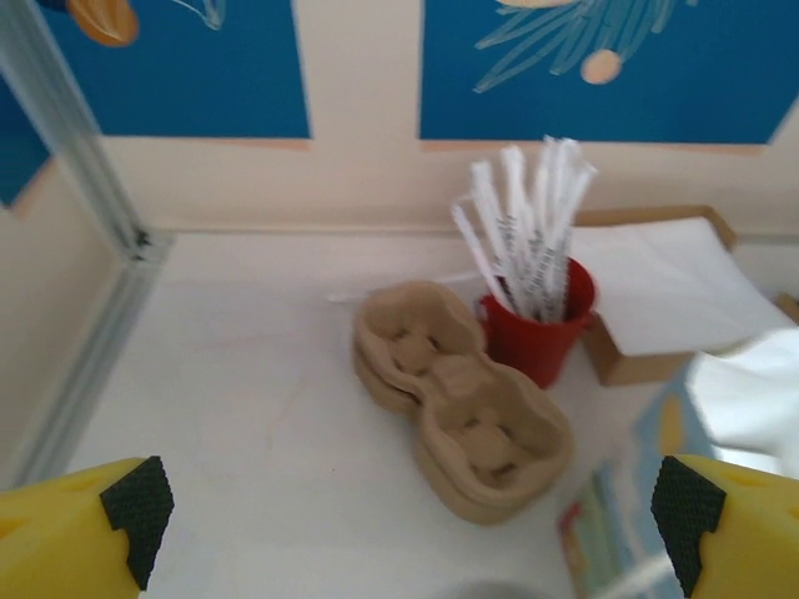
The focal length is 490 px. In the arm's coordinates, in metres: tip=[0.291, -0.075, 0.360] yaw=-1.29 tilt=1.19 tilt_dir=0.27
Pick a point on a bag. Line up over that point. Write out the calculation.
Bag: at (637, 501)
Spot straight below the gripper: below the picture
Gap right in the picture ~ 0.128 m
Gap up in the picture ~ 0.059 m
Picture right, in the arm's axes = (cos(yaw), sin(yaw)) = (cos(-1.29), sin(-1.29)) = (0.277, -0.961)
Picture up, in the arm's axes = (-sin(yaw), cos(yaw)) = (0.961, 0.277)
Move = gap right * picture right + gap up * picture up = 0.128 * (0.277, -0.961) + 0.059 * (0.961, 0.277) = (0.092, -0.107) m
Target = tip + move = (0.291, -0.075) + (0.092, -0.107) = (0.383, -0.182) m
Distance to move = sqrt(0.092**2 + (-0.107)**2) = 0.141 m
Lined up before moving (within 0.02 m)? 0.141 >= 0.02, so no
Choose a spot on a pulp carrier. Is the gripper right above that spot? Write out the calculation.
Pulp carrier: at (456, 413)
Spot straight below the gripper: below the picture
Gap right in the picture ~ 0.050 m
Gap up in the picture ~ 0.166 m
Picture right, in the arm's axes = (cos(yaw), sin(yaw)) = (cos(-1.29), sin(-1.29)) = (0.277, -0.961)
Picture up, in the arm's axes = (-sin(yaw), cos(yaw)) = (0.961, 0.277)
Move = gap right * picture right + gap up * picture up = 0.050 * (0.277, -0.961) + 0.166 * (0.961, 0.277) = (0.173, -0.002) m
Target = tip + move = (0.291, -0.075) + (0.173, -0.002) = (0.464, -0.077) m
Distance to move = sqrt(0.173**2 + (-0.002)**2) = 0.173 m
Lined up (within 0.02 m)? 0.173 >= 0.02, so no
